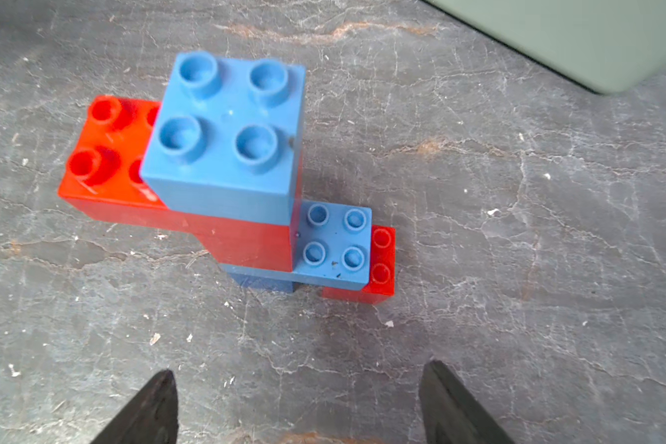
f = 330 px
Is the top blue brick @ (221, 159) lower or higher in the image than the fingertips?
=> In the image, the top blue brick @ (221, 159) appears higher than the fingertips.
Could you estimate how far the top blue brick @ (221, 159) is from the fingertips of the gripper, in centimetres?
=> My estimate: 6.7 cm.
